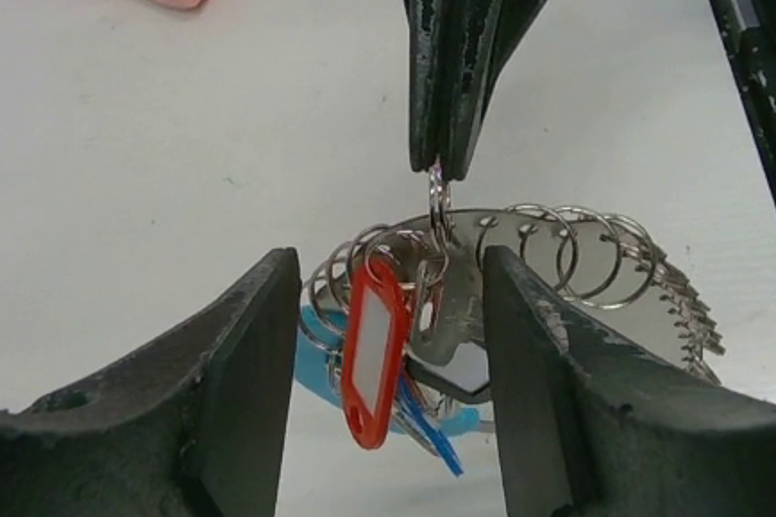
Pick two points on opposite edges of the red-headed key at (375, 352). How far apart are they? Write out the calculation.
True span ≈ 1.4 cm
Endpoints: (343, 348), (403, 356)
Apparent span = sqrt((403 - 343)^2 + (356 - 348)^2) = 61 px
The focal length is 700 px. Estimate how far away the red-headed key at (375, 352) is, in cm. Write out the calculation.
Distance from the camera = focal length * true span / apparent span = 700 * 1.4 / 61 = 16.1 cm
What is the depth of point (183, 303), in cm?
40.8
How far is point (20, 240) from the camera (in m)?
0.478
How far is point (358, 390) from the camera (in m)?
0.159
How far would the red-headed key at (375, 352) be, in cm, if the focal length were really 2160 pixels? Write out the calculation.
Distance from the camera = focal length * true span / apparent span = 2160 * 1.4 / 61 = 49.6 cm
